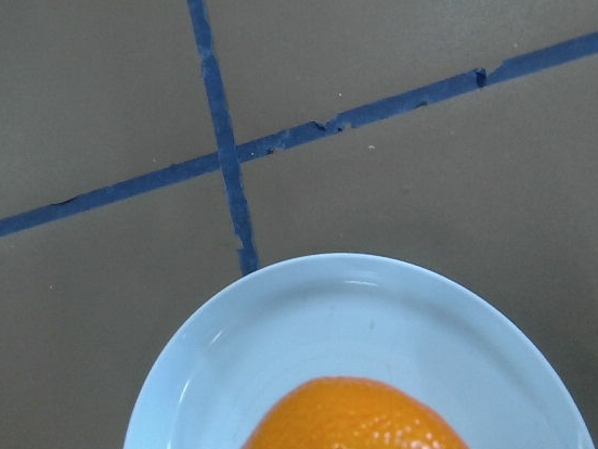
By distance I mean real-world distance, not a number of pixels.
How far is it from point (143, 435) over to point (498, 333)?
0.156 m.
depth of point (108, 341)
0.252 m.
Estimate the distance between the camera and point (547, 37).
0.223 m.
Point (313, 331) or point (498, 333), which one's closer?
Point (498, 333).
